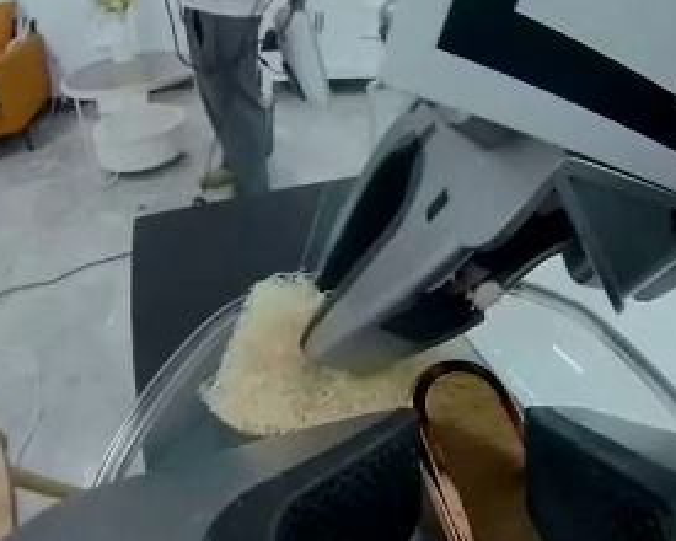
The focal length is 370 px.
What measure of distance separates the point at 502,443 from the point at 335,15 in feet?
8.36

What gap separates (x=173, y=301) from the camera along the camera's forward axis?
24.1cm

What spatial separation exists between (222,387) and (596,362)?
206 mm

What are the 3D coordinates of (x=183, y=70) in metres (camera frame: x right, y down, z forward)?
(-0.695, -0.809, 1.486)

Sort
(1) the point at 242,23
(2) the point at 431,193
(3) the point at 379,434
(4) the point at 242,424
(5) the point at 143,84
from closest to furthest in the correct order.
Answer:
(3) the point at 379,434
(2) the point at 431,193
(4) the point at 242,424
(1) the point at 242,23
(5) the point at 143,84

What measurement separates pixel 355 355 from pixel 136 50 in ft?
7.07

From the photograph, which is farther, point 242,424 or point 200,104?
point 200,104

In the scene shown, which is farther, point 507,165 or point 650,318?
point 650,318

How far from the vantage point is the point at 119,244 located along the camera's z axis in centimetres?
141.0

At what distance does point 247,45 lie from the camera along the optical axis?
1114 mm

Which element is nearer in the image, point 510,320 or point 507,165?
point 507,165

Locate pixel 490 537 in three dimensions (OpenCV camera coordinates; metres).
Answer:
(0.031, 0.064, 0.074)

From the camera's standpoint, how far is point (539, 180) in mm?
77

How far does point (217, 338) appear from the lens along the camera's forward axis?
8.21 inches

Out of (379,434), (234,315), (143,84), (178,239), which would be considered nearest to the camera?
(379,434)

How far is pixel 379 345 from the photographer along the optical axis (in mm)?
134

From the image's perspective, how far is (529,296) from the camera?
0.745 feet

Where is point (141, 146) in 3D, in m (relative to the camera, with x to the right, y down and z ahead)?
(-0.892, -0.516, 1.619)

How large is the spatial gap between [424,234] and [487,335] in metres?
0.14

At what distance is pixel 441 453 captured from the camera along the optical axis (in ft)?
0.31

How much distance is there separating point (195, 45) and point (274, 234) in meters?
1.12

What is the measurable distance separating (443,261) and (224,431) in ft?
0.46

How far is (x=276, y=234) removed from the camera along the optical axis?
28.4 centimetres
